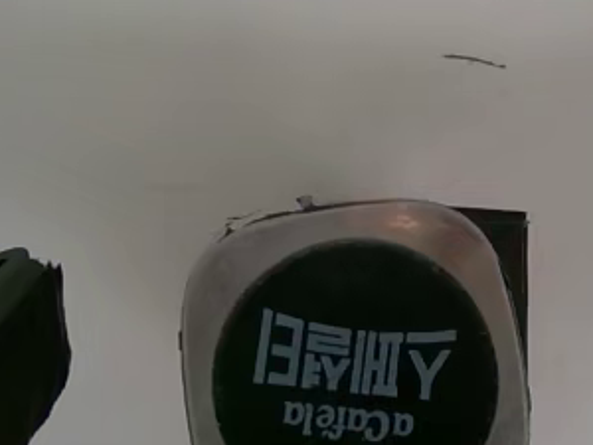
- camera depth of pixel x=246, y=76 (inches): 11.1
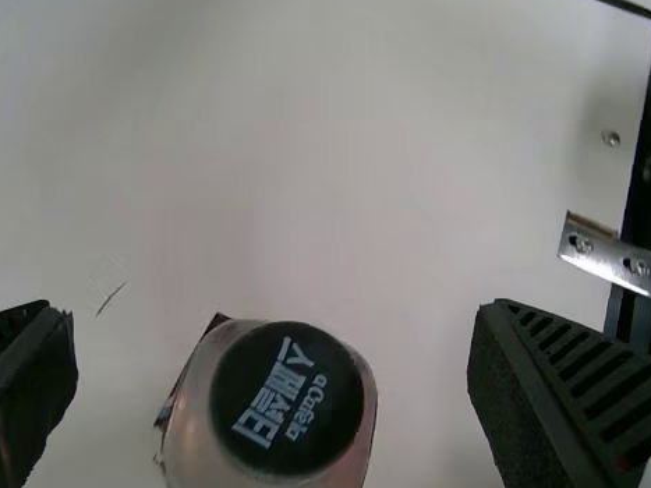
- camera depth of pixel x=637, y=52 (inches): 18.0
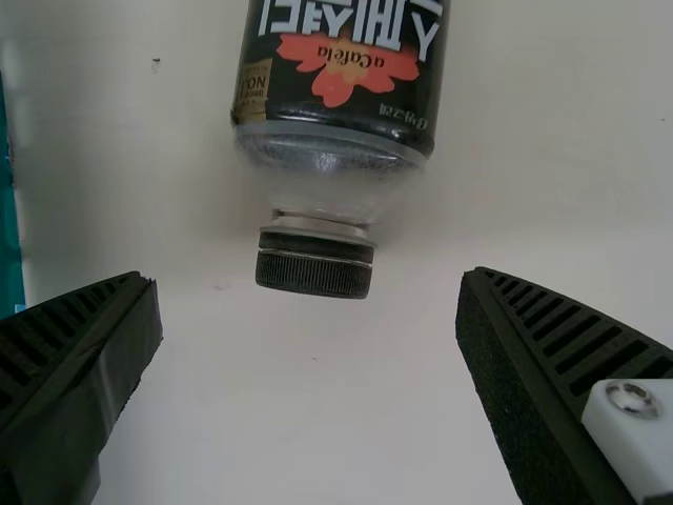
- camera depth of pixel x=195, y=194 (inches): 7.0
